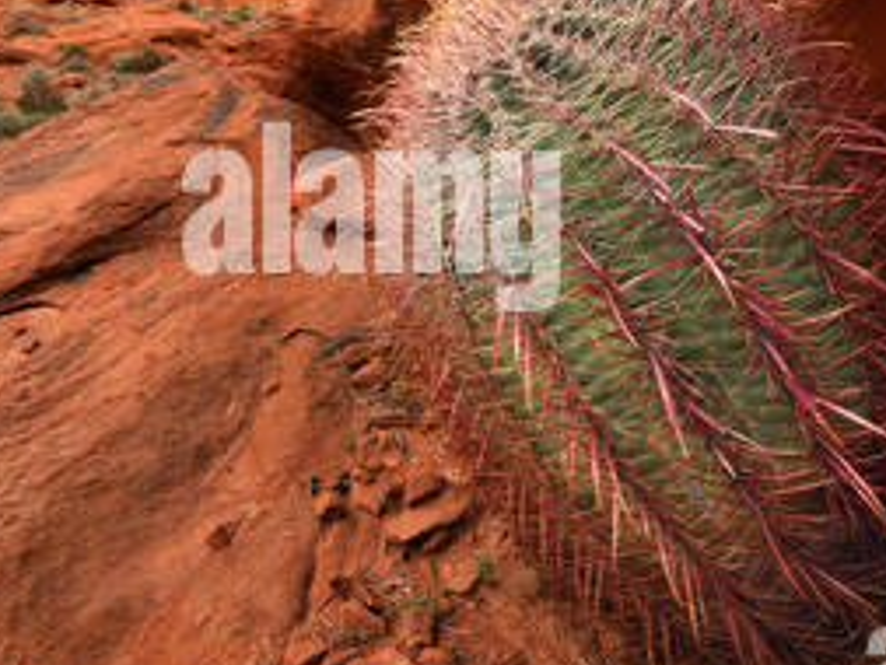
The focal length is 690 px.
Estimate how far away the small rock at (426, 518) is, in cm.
185.1
